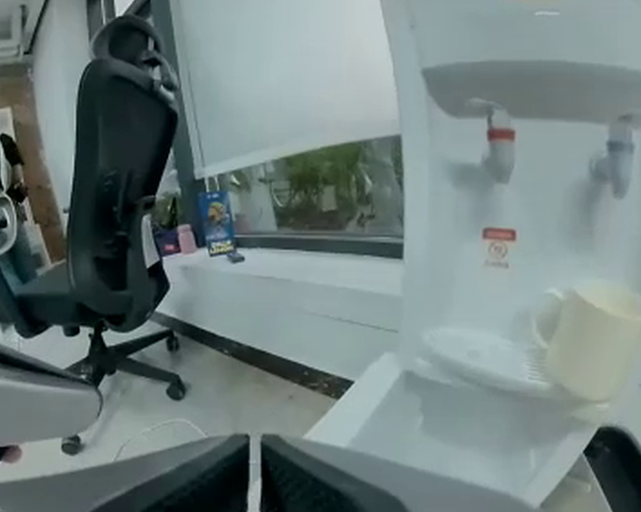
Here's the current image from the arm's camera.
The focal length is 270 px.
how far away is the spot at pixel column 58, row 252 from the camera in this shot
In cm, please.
Roughly 200.3 centimetres from the viewpoint.
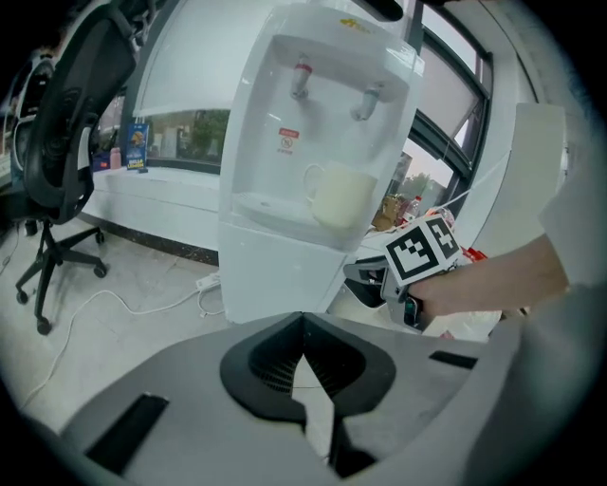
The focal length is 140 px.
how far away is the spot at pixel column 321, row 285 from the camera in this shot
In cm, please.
Roughly 34.0 centimetres from the viewpoint.
